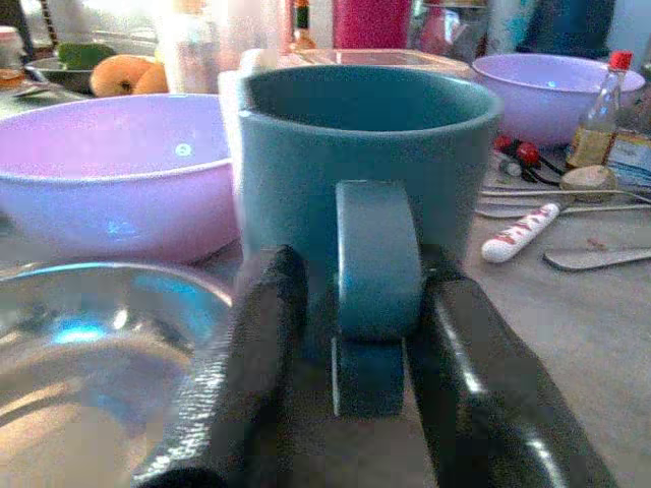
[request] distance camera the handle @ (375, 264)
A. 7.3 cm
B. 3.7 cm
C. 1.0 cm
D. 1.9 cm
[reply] A. 7.3 cm
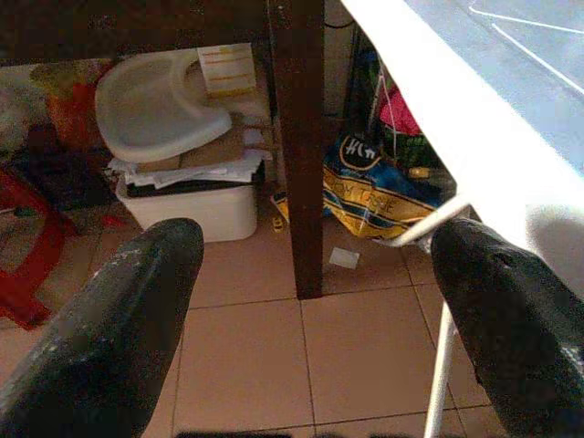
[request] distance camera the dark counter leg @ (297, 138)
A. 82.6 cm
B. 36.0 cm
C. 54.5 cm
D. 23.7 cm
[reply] C. 54.5 cm
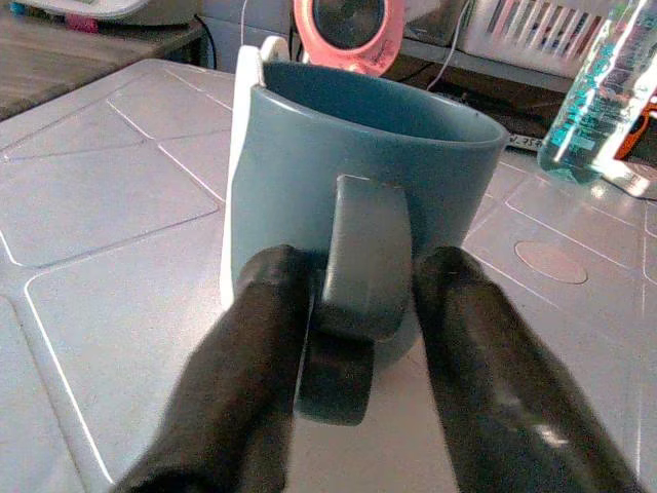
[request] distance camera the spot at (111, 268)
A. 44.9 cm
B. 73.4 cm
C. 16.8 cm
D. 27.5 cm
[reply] C. 16.8 cm
